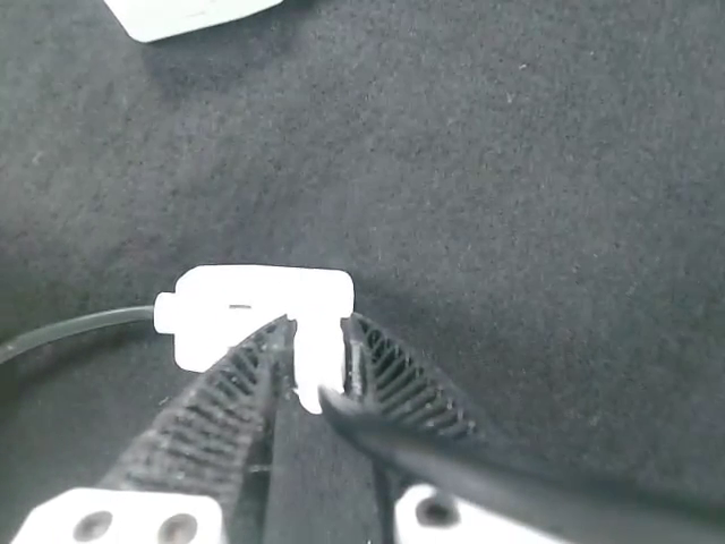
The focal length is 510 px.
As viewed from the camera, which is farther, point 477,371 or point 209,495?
point 477,371

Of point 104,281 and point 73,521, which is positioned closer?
point 73,521

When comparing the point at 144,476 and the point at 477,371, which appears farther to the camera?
the point at 477,371

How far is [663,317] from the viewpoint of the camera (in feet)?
0.522

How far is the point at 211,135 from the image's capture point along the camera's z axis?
156 millimetres

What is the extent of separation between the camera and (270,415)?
3.84 inches

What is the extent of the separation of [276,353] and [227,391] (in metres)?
0.016

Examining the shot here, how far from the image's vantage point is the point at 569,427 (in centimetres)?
15.9

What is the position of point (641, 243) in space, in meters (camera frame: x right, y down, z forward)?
(0.088, -0.006, 0.158)

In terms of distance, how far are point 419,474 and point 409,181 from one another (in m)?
0.097

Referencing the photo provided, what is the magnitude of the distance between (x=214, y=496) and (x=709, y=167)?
16.6 centimetres

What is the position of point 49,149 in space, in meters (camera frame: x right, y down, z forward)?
(-0.092, -0.035, 0.155)

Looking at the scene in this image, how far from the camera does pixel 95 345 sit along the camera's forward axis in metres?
0.157

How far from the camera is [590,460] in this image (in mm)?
160

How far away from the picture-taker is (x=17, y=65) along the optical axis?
15.5 centimetres

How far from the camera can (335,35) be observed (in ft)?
0.511

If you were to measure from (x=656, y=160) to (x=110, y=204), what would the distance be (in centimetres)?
16.7

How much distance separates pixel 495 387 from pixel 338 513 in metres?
0.062

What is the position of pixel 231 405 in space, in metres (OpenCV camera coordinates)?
(-0.024, 0.027, 0.098)

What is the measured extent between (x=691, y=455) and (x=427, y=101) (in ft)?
0.449

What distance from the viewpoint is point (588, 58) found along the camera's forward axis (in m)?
0.157
